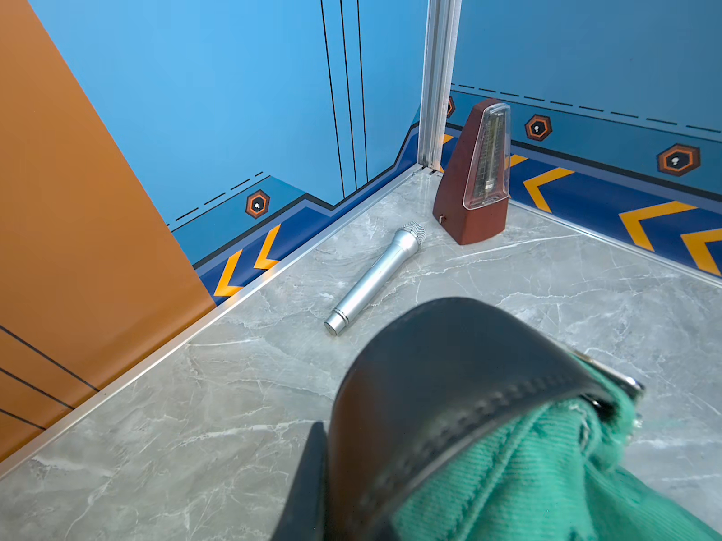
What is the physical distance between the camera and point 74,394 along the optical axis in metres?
0.404

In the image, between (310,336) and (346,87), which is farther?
(346,87)

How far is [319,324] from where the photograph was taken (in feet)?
1.517

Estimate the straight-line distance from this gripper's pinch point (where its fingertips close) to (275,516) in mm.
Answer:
302

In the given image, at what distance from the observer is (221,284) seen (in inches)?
20.00

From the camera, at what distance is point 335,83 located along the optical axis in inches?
19.75

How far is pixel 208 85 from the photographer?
0.361m

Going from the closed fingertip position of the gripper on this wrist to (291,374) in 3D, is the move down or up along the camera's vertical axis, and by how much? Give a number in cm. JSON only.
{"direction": "down", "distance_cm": 8.5}

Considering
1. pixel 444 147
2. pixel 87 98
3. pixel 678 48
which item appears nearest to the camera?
pixel 87 98

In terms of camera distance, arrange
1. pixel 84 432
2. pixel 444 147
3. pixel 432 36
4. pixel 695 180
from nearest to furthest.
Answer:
pixel 84 432, pixel 695 180, pixel 432 36, pixel 444 147

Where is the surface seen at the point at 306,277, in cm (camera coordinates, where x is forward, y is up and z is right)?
(52.6, -1.2, -9.9)

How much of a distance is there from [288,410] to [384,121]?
0.538 m

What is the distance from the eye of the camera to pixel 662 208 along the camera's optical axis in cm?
54.1

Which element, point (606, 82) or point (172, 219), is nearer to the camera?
point (172, 219)

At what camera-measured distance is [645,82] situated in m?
0.471

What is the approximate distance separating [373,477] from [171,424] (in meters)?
0.423

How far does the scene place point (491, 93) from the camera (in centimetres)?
61.9

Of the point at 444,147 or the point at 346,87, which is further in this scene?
the point at 444,147

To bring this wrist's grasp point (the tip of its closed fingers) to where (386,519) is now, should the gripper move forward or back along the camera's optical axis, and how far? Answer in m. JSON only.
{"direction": "back", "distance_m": 0.035}

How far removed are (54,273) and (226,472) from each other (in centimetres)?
29.6

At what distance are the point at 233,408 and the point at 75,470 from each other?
0.638 ft

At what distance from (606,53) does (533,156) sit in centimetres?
17.5

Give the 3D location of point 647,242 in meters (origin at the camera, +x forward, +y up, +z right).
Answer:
(0.583, 0.047, 0.503)

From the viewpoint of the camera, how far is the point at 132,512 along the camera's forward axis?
0.318 meters

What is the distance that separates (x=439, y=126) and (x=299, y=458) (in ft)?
2.227

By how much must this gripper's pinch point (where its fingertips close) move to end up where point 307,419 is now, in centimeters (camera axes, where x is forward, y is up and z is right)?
(28.0, -12.4, -6.0)

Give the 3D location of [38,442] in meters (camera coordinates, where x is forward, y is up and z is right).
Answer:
(0.367, -0.212, -0.426)
